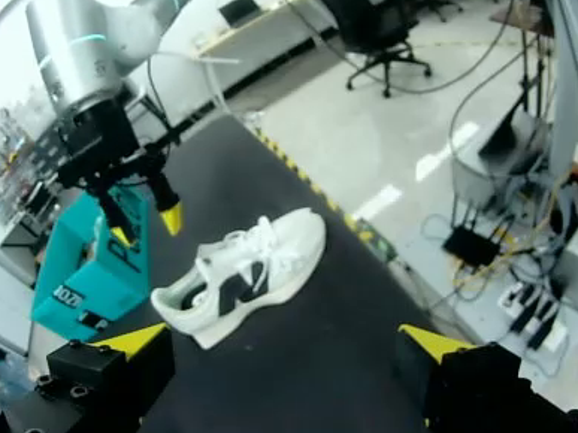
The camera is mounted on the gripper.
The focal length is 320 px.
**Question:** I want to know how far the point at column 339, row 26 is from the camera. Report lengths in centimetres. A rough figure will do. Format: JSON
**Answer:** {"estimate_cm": 182}

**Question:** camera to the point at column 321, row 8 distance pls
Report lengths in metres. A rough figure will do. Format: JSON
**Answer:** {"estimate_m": 3.09}

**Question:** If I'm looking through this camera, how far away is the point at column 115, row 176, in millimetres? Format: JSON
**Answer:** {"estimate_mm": 343}

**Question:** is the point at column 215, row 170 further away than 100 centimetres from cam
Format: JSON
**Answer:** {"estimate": false}

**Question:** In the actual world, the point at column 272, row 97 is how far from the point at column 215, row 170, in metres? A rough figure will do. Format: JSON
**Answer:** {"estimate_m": 2.24}

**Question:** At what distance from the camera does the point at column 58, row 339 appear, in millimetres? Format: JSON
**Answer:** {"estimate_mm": 2031}

